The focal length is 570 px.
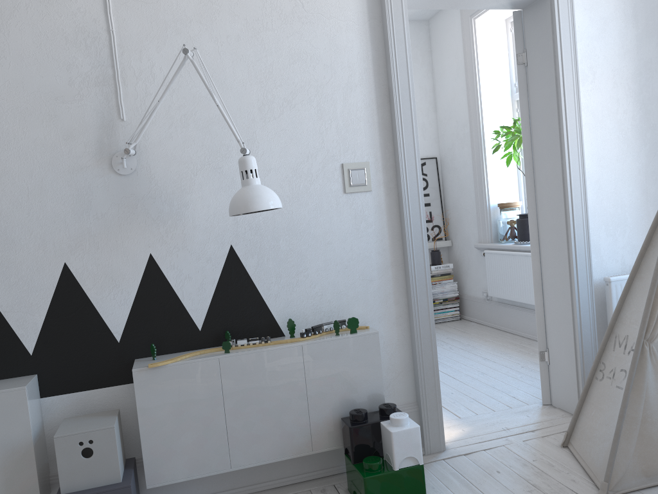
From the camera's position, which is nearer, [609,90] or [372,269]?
[372,269]

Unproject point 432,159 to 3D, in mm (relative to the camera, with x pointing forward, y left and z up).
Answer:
(5637, -1020, 914)

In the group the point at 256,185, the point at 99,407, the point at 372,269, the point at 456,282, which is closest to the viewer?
the point at 256,185

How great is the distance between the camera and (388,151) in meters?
2.52

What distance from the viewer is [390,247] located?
254 cm

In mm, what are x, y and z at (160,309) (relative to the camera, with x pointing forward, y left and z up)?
(2284, 676, -230)

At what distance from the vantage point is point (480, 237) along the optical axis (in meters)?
5.08

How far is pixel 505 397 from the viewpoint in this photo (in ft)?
10.6

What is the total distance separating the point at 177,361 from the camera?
216 centimetres

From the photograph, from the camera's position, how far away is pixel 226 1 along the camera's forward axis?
7.59 feet

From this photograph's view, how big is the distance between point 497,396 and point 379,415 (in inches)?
48.5

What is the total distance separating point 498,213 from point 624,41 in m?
2.22

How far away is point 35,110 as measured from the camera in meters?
2.14

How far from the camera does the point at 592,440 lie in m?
2.36

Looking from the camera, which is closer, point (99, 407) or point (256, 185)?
point (256, 185)

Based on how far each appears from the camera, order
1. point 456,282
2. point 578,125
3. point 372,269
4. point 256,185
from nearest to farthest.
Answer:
point 256,185 → point 372,269 → point 578,125 → point 456,282

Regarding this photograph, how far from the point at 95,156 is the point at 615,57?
2.48 meters

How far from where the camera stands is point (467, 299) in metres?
5.41

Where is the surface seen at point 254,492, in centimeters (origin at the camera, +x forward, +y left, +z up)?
(237, 31, -100)

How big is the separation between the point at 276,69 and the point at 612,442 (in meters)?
2.00

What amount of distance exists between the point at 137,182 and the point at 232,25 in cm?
75

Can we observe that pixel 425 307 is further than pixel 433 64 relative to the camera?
No

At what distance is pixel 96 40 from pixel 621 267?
2621 mm
